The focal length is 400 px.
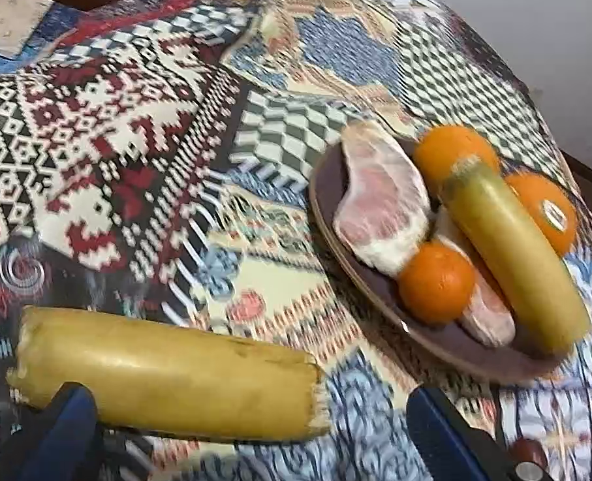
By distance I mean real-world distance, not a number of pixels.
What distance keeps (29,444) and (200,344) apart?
6.7 cm

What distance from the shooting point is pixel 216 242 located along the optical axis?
0.591 feet

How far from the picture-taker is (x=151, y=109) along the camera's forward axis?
19.8cm

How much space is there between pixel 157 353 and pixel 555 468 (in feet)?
0.724

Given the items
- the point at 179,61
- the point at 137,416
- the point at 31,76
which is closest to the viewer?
the point at 137,416

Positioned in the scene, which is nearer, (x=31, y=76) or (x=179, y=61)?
(x=31, y=76)

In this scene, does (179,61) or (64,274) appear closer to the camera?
(64,274)

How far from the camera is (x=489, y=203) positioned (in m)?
0.187

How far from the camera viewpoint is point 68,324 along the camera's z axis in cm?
11.2

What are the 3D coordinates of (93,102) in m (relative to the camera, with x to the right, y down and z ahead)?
(-0.111, -0.080, 0.195)

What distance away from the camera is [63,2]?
0.614 m

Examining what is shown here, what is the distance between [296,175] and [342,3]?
11.99 inches

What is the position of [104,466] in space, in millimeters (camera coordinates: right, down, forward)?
(-63, 75, 107)

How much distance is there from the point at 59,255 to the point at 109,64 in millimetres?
137

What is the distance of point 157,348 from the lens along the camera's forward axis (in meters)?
0.118

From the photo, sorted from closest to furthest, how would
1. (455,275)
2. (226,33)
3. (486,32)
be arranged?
(455,275) → (226,33) → (486,32)

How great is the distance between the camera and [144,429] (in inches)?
4.61

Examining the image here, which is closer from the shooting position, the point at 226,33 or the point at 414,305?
the point at 414,305

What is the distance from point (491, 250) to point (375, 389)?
0.298 feet

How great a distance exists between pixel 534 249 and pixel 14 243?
0.239 m

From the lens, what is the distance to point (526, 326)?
18.2cm

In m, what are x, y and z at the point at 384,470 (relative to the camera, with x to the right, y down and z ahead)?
(0.039, 0.094, 0.145)

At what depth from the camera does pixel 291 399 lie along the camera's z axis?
12.8 cm
